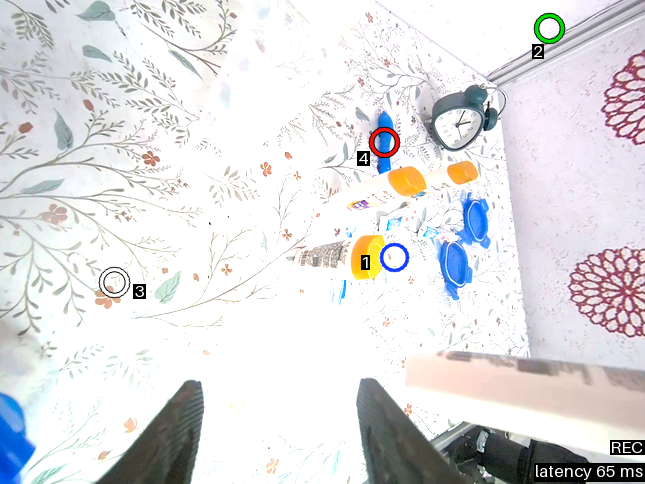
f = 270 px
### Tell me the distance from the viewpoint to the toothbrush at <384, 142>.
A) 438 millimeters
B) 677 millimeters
A

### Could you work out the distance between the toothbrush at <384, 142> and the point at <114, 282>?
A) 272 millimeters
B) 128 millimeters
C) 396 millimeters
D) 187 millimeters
C

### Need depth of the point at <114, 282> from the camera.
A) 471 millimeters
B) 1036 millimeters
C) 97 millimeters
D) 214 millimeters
D

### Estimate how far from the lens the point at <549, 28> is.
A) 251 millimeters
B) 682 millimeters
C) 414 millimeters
B

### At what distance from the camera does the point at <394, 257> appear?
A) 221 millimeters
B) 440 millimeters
B

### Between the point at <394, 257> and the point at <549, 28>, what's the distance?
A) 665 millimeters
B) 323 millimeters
A

